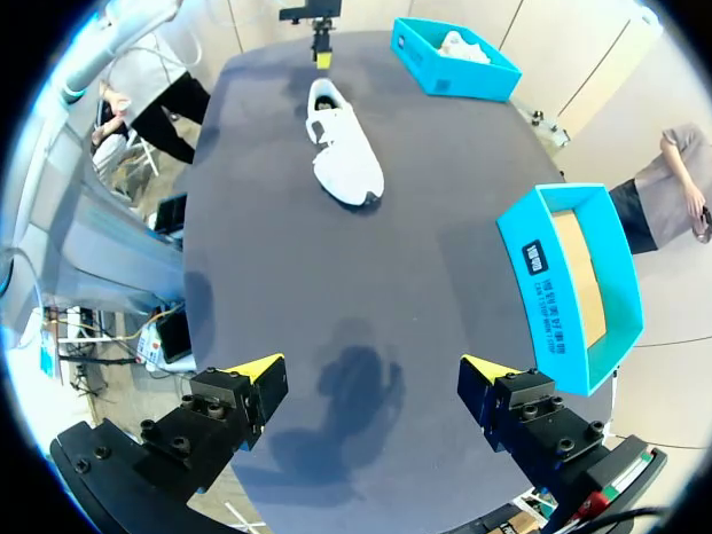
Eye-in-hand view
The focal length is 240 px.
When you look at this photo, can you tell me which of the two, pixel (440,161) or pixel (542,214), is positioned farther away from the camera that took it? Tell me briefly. Given pixel (440,161) and pixel (542,214), the farther one from the lens is pixel (440,161).
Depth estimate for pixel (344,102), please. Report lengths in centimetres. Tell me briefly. Along the camera's viewing axis, pixel (344,102) is 45.3 cm out.
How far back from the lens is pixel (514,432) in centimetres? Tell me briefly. The distance between the lens and pixel (514,432) is 5.0 cm.
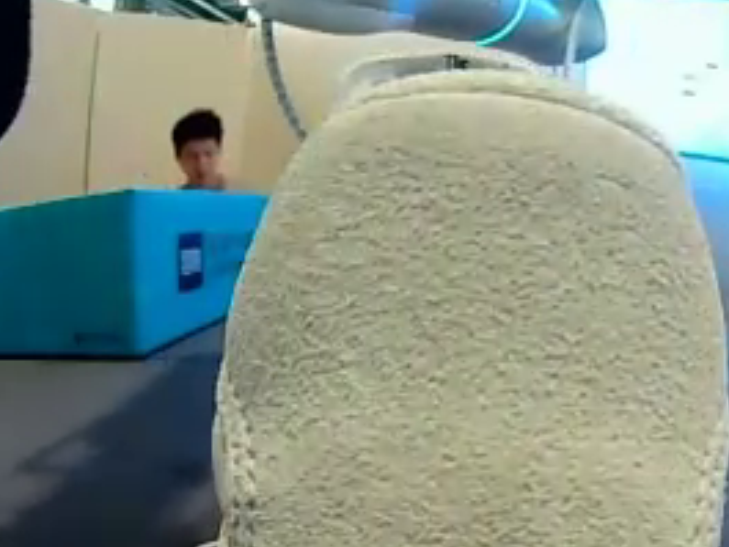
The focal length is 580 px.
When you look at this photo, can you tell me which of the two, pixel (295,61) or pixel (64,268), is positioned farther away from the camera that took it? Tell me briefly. Given pixel (295,61) and pixel (64,268), the farther one from the lens is pixel (295,61).
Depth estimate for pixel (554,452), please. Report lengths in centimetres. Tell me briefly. Along the camera's viewing axis, pixel (554,452) is 5.6 cm out.
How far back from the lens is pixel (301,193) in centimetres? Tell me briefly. The distance between the lens and pixel (301,193) is 7.0 cm.
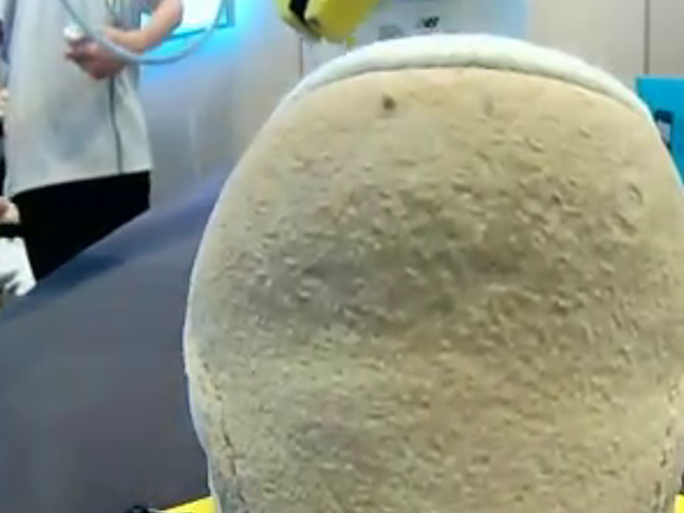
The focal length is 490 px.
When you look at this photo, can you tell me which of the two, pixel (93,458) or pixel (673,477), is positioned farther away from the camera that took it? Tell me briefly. Given pixel (93,458) and pixel (673,477), the farther one from the lens is pixel (93,458).
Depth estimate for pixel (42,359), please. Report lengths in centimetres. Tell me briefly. Along the camera's viewing axis, pixel (42,359) is 25.1 cm out.
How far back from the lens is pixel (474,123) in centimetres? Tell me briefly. The distance between the lens and pixel (474,123) is 5.2 cm.
